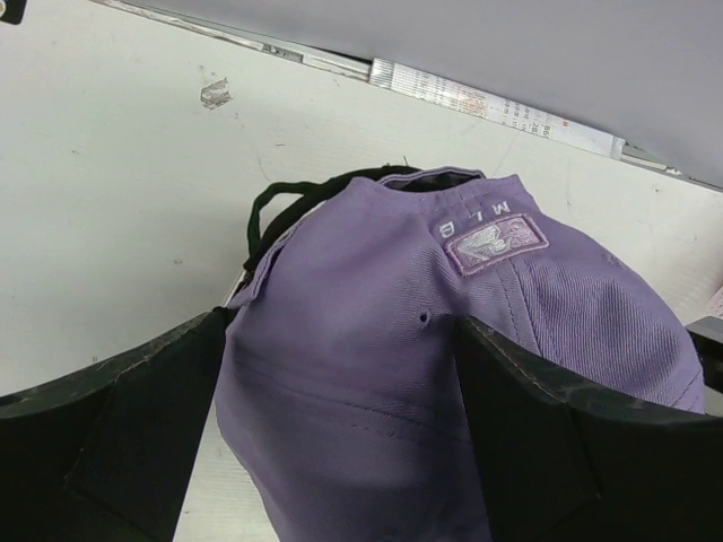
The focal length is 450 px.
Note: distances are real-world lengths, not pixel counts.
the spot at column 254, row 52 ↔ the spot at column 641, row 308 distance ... 38.7 cm
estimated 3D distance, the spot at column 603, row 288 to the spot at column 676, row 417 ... 9.4 cm
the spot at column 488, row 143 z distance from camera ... 47.0 cm
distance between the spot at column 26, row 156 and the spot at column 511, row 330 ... 38.7 cm
